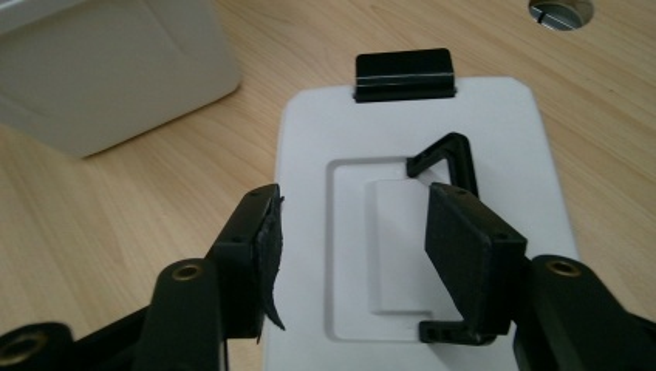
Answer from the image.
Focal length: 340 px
- the lid at (310,139) z distance from camera (centimeters): 23.0
- distance camera to point (53,292) (centimeters): 23.9
- camera depth of the box at (116,70) (centimeters): 22.0
- 3D distance between point (444,74) and the lid at (310,139) (centimeters): 9.8
- point (53,292) to the box at (116,70) straight line (centimeters): 16.5
- sensor-to-point (342,251) distance (centimeters): 20.5
